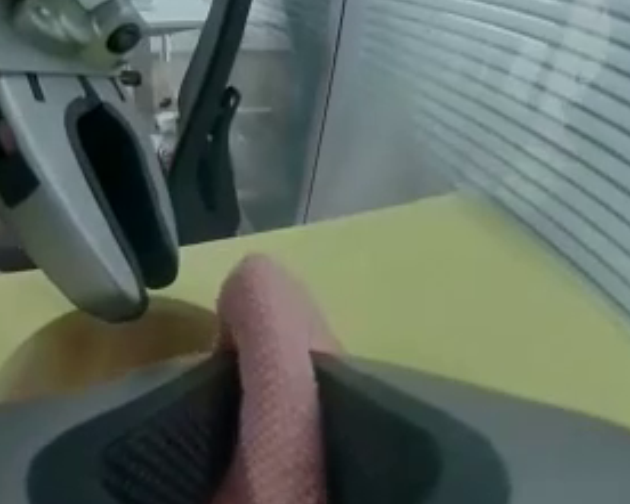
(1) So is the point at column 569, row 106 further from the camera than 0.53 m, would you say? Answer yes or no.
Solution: no
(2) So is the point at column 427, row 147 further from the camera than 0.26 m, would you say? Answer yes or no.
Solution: yes
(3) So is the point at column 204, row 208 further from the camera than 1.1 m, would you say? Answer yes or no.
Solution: no
